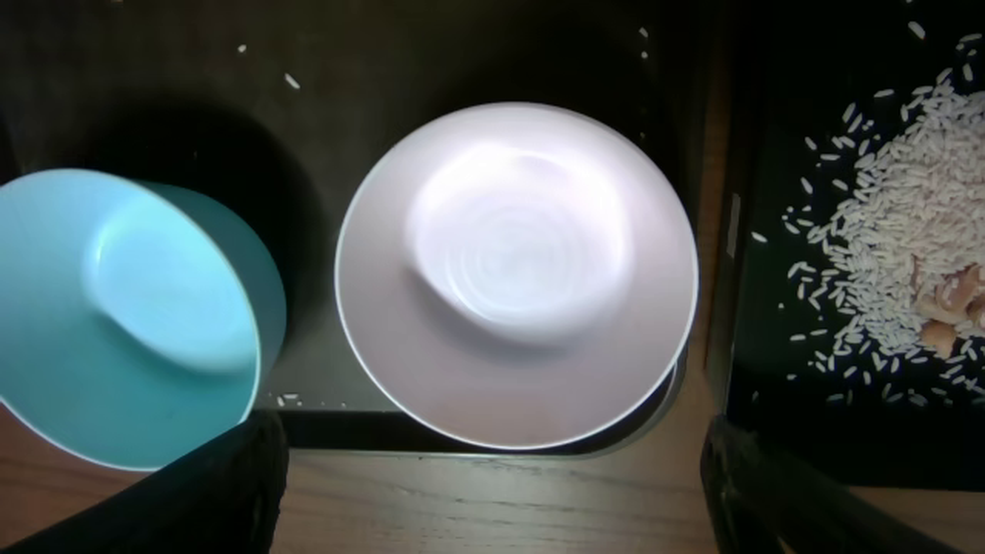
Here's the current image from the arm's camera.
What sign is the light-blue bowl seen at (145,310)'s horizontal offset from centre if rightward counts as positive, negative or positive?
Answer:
negative
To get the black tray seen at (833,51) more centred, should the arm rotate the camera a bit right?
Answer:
yes
